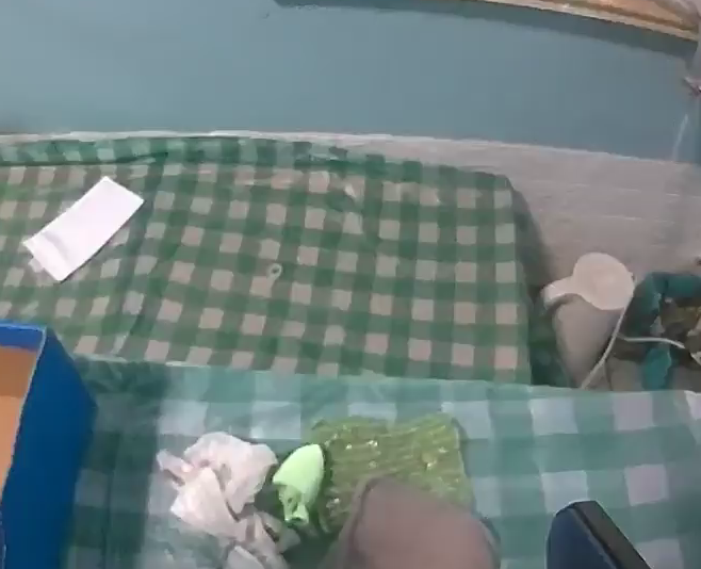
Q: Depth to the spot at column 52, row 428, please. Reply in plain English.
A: Seen from the camera, the spot at column 52, row 428 lies at a depth of 38.3 centimeters.
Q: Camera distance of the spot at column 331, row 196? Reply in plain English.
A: From the viewpoint of this photo, the spot at column 331, row 196 is 104.5 centimeters away.
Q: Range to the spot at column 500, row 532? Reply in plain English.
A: From the lens, the spot at column 500, row 532 is about 42.5 centimeters away.
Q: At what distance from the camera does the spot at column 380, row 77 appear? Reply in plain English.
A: The distance from the camera to the spot at column 380, row 77 is 95.4 centimeters.
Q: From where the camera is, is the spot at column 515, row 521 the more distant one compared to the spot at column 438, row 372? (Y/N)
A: N.
